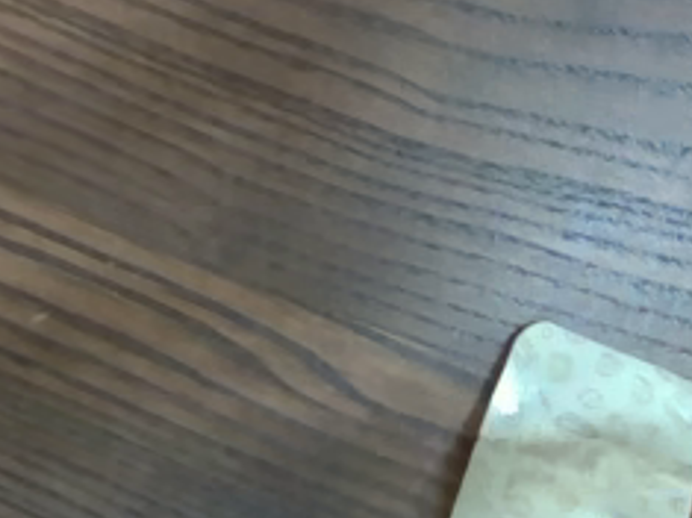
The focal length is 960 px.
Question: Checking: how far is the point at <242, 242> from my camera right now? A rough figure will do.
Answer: 20 cm.

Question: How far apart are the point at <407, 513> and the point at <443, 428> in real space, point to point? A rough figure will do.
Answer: 2 cm.

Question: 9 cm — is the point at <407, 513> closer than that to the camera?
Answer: No.

